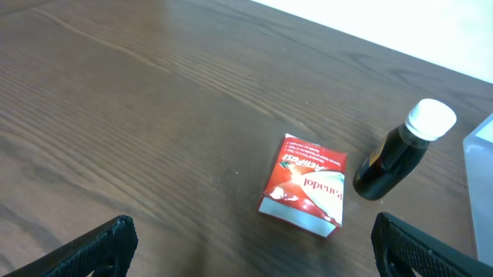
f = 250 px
Must the jaws be moved left so they line up with the red packet? Reply YES or NO.
NO
Must the jaws be moved left so they line up with the white cap? Reply YES or NO.
NO
Robot, how far forward along the tool axis is the red packet from your fingertips?
Measured along the approach axis, the fingertips are short of the red packet by 10.7 centimetres.
Along the approach direction, how far must the gripper still advance to reach the white cap?
Depth-wise, along the approach, the white cap lies in front of the fingers by 11.3 centimetres.
